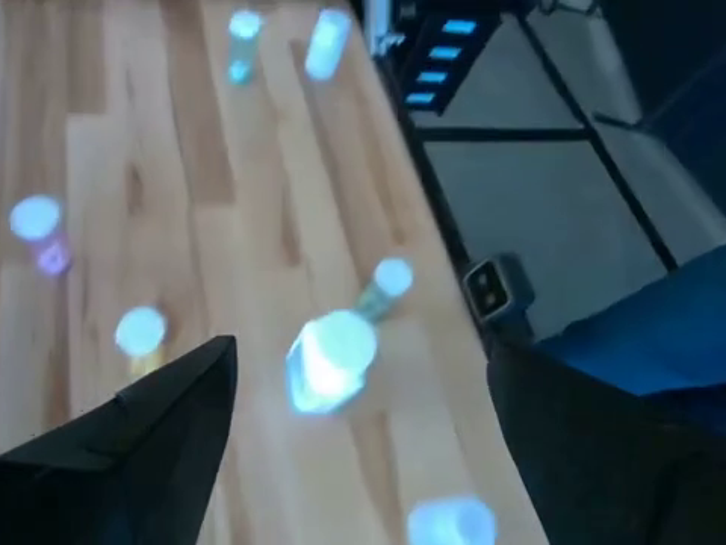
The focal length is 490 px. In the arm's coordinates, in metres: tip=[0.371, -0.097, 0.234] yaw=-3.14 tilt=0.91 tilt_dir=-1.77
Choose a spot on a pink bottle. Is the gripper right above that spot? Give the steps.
Pink bottle: pixel (34, 217)
Spot straight below the gripper: (252, 496)
Gap right in the picture ≈ -0.155 m
Gap up in the picture ≈ 0.147 m
Picture right, in the arm's axes = (cos(yaw), sin(yaw)) = (cos(-3.14), sin(-3.14)) = (-1.000, -0.002)
Picture up, in the arm's axes = (-sin(yaw), cos(yaw)) = (0.002, -1.000)
Move = gap right × picture right + gap up × picture up = -0.155 × (-1.000, -0.002) + 0.147 × (0.002, -1.000) = (0.155, -0.147) m
Target = tip + move = (0.371, -0.097) + (0.155, -0.147) = (0.526, -0.244) m
Distance to move = √(0.155² + (-0.147)²) = 0.214 m
Lined up (within 0.02 m)? 0.214 ≥ 0.02, so no
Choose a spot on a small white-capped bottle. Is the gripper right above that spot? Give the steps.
Small white-capped bottle: pixel (330, 358)
Spot straight below the gripper: (252, 496)
Gap right in the picture ≈ 0.031 m
Gap up in the picture ≈ 0.066 m
Picture right, in the arm's axes = (cos(yaw), sin(yaw)) = (cos(-3.14), sin(-3.14)) = (-1.000, -0.002)
Picture up, in the arm's axes = (-sin(yaw), cos(yaw)) = (0.002, -1.000)
Move = gap right × picture right + gap up × picture up = 0.031 × (-1.000, -0.002) + 0.066 × (0.002, -1.000) = (-0.031, -0.066) m
Target = tip + move = (0.371, -0.097) + (-0.031, -0.066) = (0.340, -0.163) m
Distance to move = √((-0.031)² + (-0.066)²) = 0.073 m
Lined up (within 0.02 m)? 0.073 ≥ 0.02, so no
